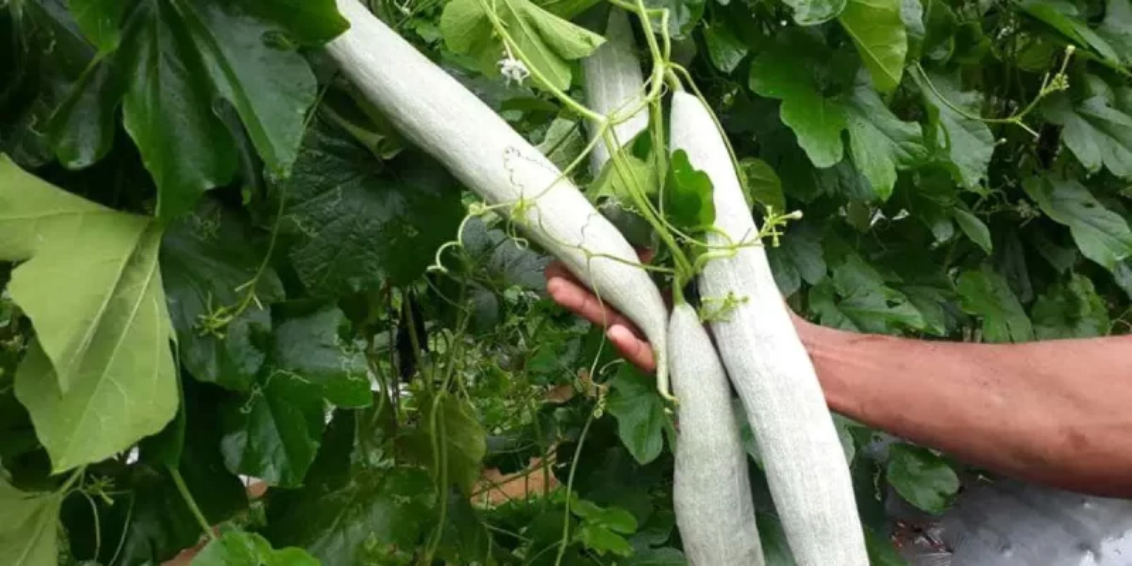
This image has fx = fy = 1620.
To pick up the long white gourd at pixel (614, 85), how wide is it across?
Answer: Probably around 4.2 cm.
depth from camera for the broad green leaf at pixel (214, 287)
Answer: It's roughly 113.2 cm from the lens.
